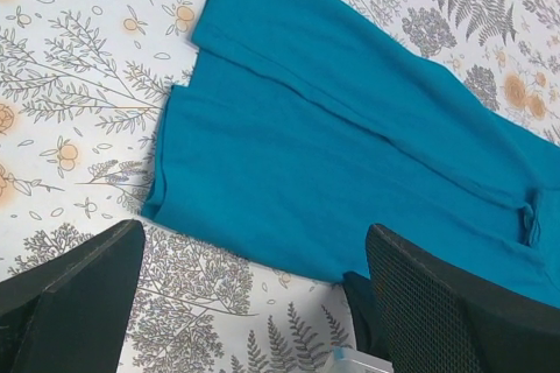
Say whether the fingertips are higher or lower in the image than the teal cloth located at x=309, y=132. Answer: The fingertips are lower in the image.
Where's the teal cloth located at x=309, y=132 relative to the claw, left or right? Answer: That's right.
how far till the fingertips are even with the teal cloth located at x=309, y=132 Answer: 17.8cm.
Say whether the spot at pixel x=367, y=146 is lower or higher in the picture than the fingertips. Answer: The spot at pixel x=367, y=146 is higher in the picture.
